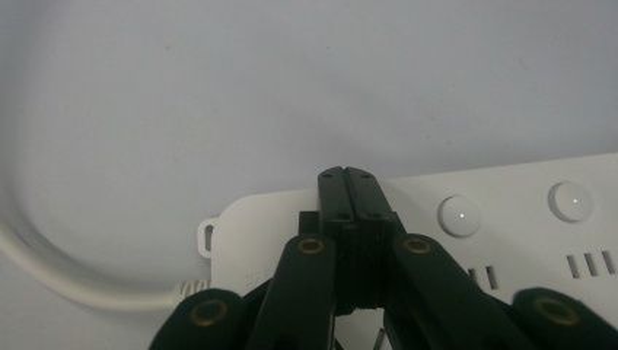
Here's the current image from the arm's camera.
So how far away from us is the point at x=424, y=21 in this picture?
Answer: The point at x=424, y=21 sits about 18.0 cm away.
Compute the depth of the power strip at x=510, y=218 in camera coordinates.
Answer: Looks like 11.9 cm.
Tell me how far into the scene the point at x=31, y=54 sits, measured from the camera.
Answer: Around 16.5 cm.
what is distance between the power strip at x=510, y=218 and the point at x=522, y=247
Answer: Straight line: 1.1 cm.
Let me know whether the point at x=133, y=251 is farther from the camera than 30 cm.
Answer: Nope.
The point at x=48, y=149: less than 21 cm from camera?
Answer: Yep.
